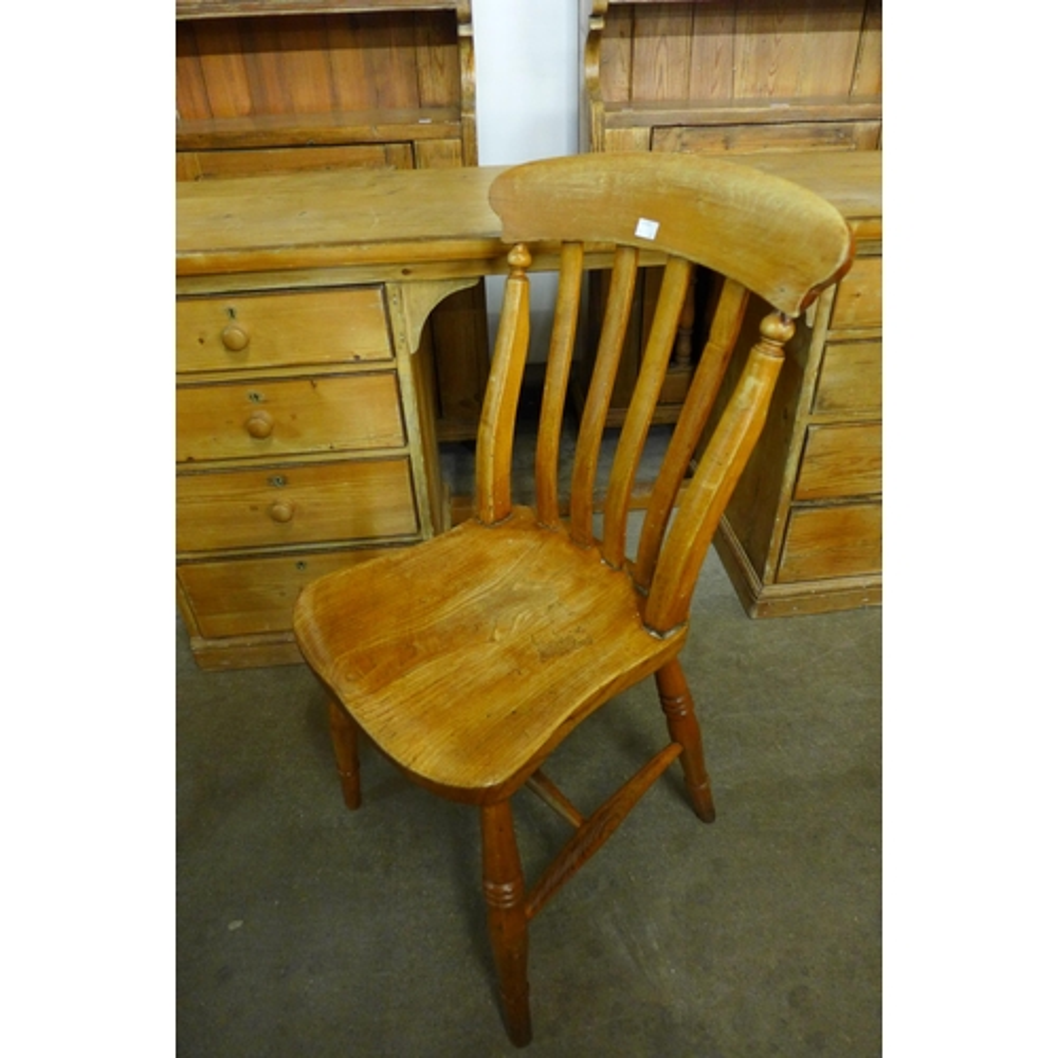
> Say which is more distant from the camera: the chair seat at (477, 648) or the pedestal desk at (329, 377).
The more distant is the pedestal desk.
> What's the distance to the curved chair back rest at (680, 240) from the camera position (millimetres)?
Its depth is about 938 mm.
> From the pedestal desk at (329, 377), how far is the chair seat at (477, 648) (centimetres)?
Estimated: 46.7 cm.
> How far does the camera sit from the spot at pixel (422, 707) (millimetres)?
I'd estimate 955 mm.
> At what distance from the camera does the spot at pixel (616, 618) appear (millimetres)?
It's 1048 mm away.
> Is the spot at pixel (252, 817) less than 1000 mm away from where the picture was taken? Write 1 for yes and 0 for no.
0
